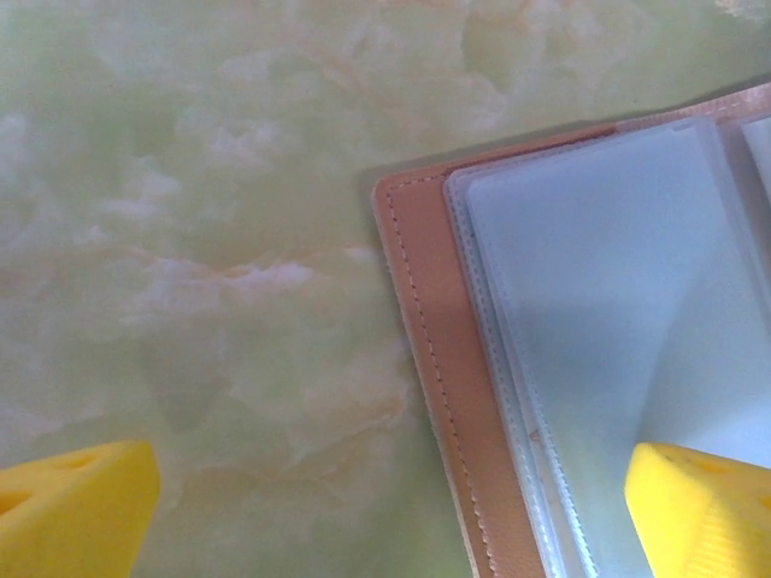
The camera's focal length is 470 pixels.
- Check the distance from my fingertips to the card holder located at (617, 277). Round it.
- 2 inches.
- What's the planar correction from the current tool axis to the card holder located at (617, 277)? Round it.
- 2 inches right, 1 inch up.
